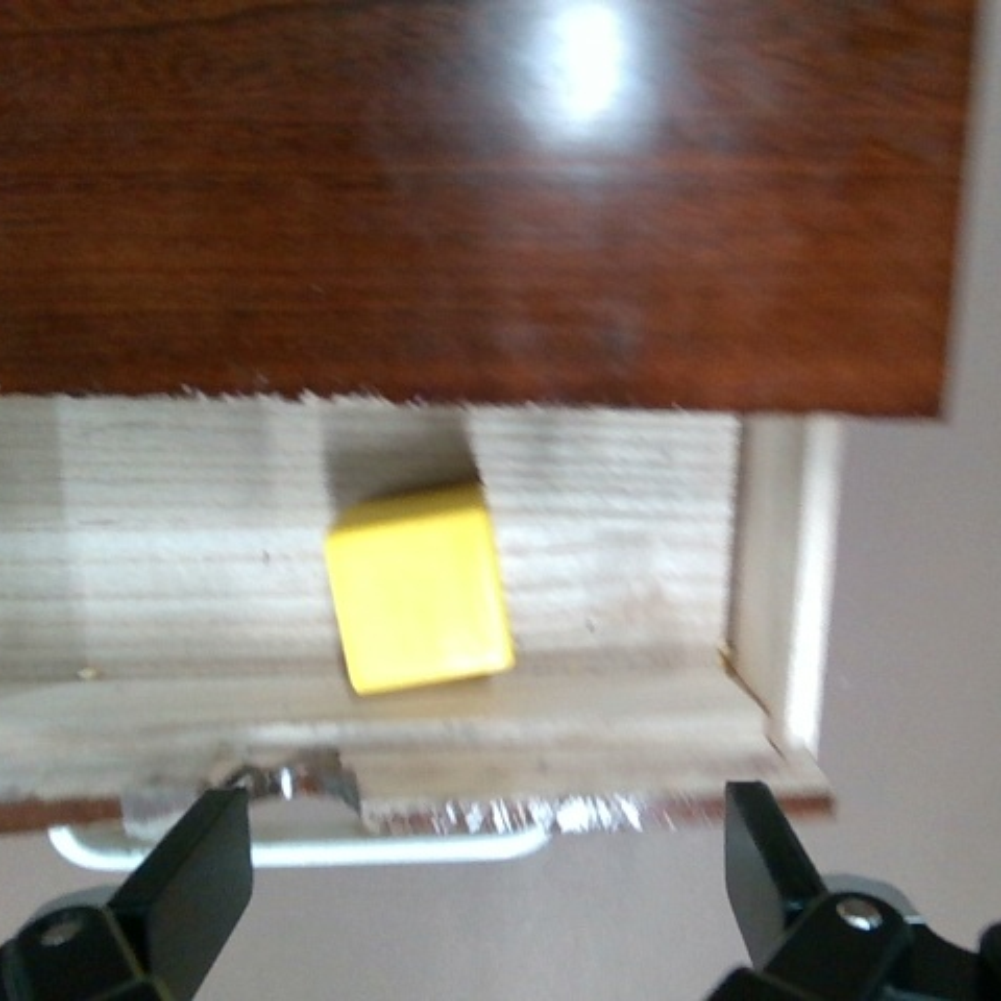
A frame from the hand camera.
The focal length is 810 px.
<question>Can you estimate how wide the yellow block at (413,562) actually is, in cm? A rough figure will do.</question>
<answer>The yellow block at (413,562): about 5cm.</answer>
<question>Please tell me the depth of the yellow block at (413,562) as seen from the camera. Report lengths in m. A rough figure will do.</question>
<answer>I'd say 0.26m.</answer>
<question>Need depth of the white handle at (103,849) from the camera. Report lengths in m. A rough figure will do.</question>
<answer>That's 0.26m.</answer>
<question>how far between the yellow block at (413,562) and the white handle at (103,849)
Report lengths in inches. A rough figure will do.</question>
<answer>approx 5in</answer>
